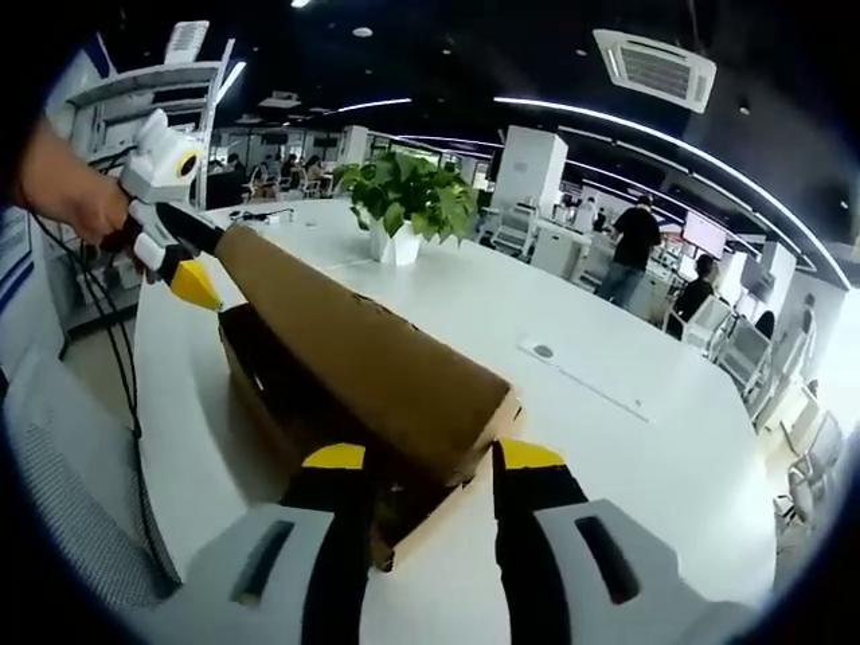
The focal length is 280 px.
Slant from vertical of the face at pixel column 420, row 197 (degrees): 5
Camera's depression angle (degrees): 30
